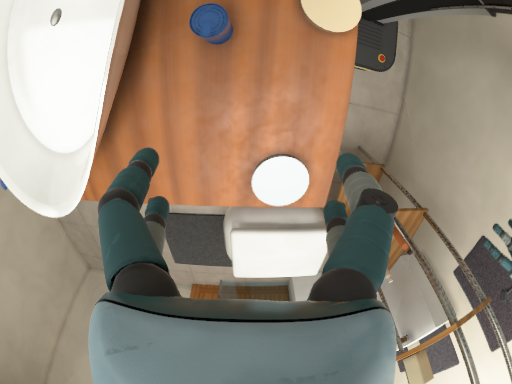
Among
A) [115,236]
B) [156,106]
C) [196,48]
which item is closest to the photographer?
[115,236]

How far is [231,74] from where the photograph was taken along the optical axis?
31.4 centimetres

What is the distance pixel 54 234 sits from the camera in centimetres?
155.5

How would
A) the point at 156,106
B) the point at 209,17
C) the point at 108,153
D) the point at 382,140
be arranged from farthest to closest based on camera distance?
the point at 382,140 > the point at 108,153 > the point at 156,106 > the point at 209,17

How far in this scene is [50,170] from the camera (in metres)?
0.319

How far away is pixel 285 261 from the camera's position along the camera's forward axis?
3.584 feet

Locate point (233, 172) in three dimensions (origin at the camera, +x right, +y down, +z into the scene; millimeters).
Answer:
(-48, -41, 426)

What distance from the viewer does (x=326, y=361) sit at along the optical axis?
0.024 meters

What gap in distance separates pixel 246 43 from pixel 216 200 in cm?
34.0

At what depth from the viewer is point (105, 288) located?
6.429 ft

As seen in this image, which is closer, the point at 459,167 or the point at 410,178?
the point at 459,167

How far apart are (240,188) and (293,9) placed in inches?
15.07

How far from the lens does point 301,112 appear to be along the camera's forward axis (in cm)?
35.7

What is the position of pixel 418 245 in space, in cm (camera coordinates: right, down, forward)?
(102.7, 33.8, 95.8)

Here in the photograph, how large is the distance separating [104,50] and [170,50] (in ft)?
0.484

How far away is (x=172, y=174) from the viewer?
42.4 cm

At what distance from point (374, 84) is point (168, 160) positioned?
131.2 cm

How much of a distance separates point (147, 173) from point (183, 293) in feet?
8.277

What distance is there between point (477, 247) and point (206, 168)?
47.01 inches

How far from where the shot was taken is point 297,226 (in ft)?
3.443

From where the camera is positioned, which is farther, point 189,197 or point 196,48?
point 189,197

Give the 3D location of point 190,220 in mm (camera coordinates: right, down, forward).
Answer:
(-539, 235, 1595)

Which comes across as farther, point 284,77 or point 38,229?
point 38,229
